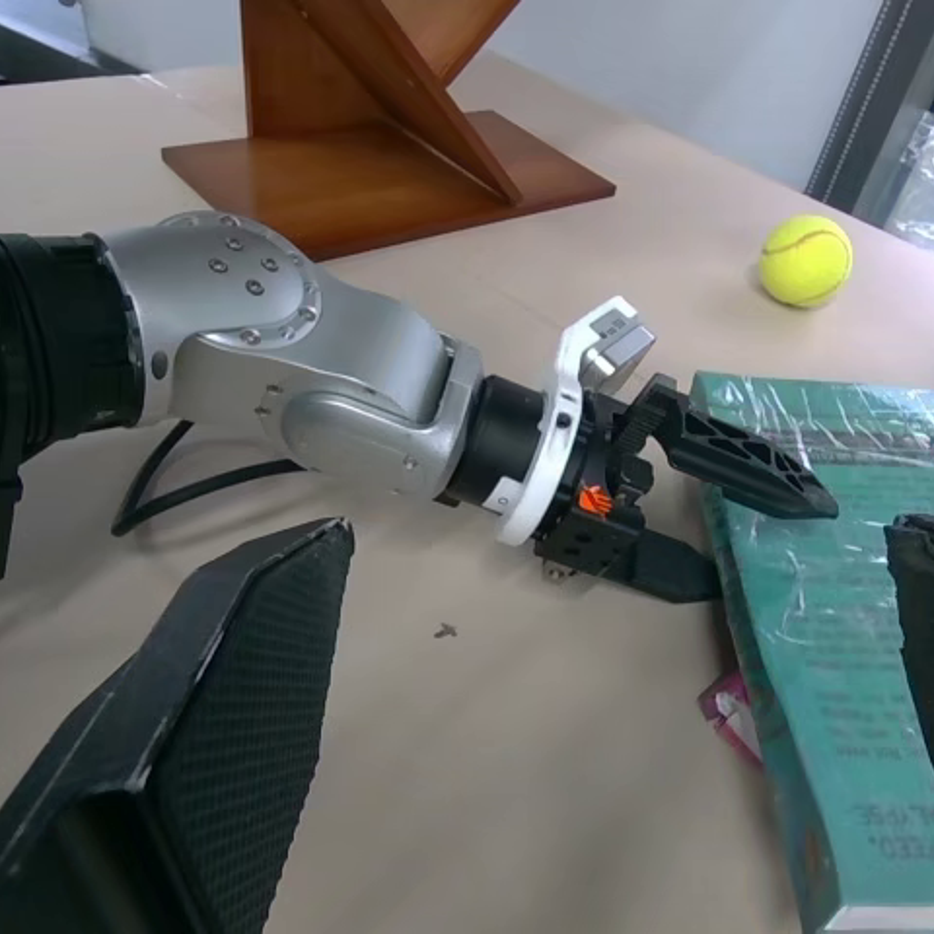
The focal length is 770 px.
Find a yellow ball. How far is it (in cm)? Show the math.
Pixel: (804, 261)
Endpoints: (759, 261), (851, 261)
Size in the image = 851 - 759 = 92 px
Real size ~ 5.8 cm
Depth = focal length * real size / size in the image = 770 * 5.8 / 92 = 48.5 cm
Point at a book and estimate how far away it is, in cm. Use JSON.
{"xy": [882, 857], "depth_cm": 21.1}
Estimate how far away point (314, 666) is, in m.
0.088
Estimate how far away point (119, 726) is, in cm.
6.0
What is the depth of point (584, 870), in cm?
23.7
